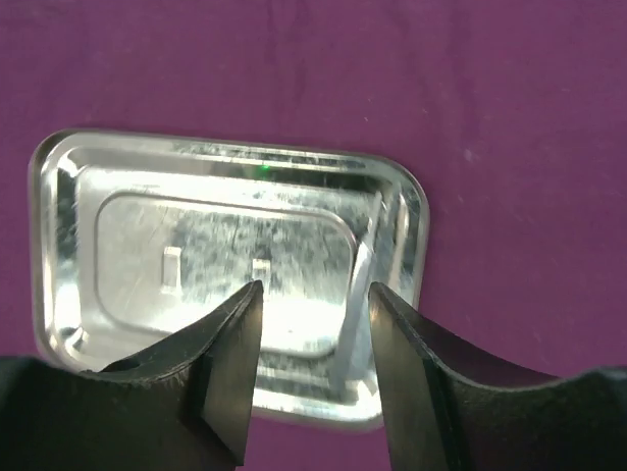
Is it the case that the spot at (599, 264) lies farther from the camera than the tray @ (138, 248)? (Y/N)
N

Is it the case that the spot at (563, 463) lies farther from the camera than the spot at (615, 56)? (Y/N)
N

Is it the case that the spot at (109, 195) lies farther from the camera than the spot at (494, 429)? (Y/N)
Y

Is it the case that the spot at (48, 76) lies farther from the camera than the spot at (429, 443)? (Y/N)
Y

Measure how far the tray @ (138, 248) and the spot at (109, 195) are from each other.
3.7 cm

Give the 3D distance separating the spot at (494, 429) and the spot at (615, 56).
22.1 cm

How far is the spot at (599, 264) to the spot at (429, 443)?
19.5 cm

